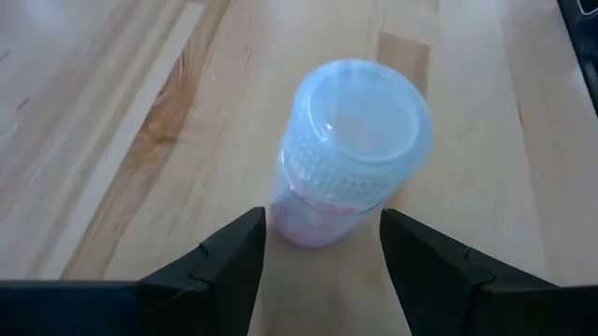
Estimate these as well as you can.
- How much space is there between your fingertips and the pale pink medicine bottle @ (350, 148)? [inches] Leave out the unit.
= 2.1
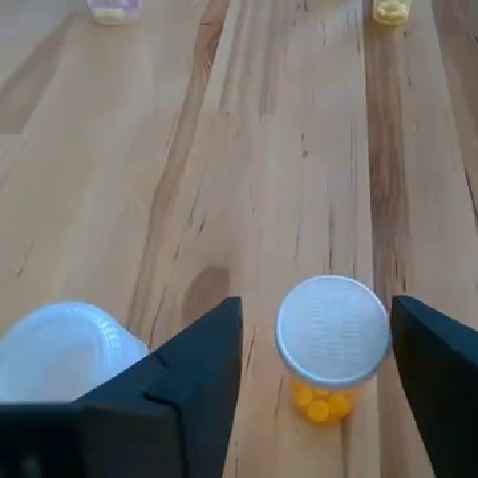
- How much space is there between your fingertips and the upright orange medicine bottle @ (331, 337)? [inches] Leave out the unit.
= 0.6
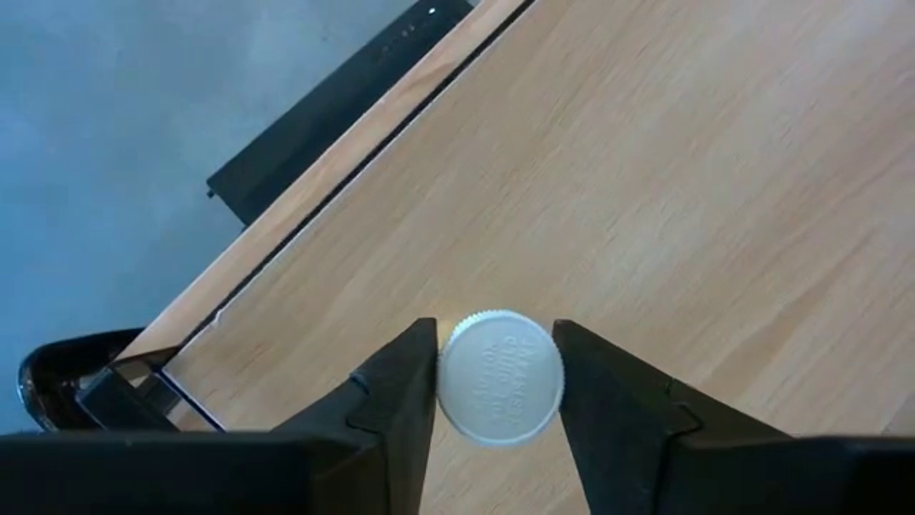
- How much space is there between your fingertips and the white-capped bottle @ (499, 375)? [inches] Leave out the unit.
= 0.8
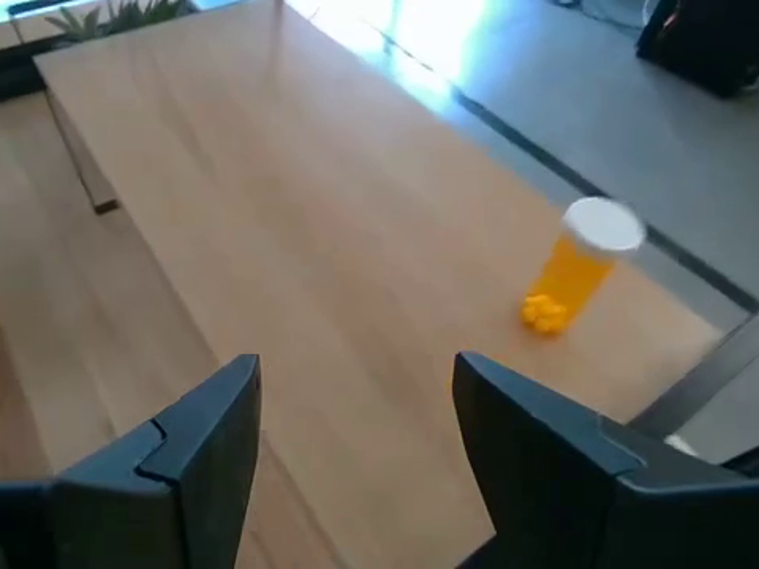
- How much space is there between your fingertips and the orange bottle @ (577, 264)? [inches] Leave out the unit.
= 4.8
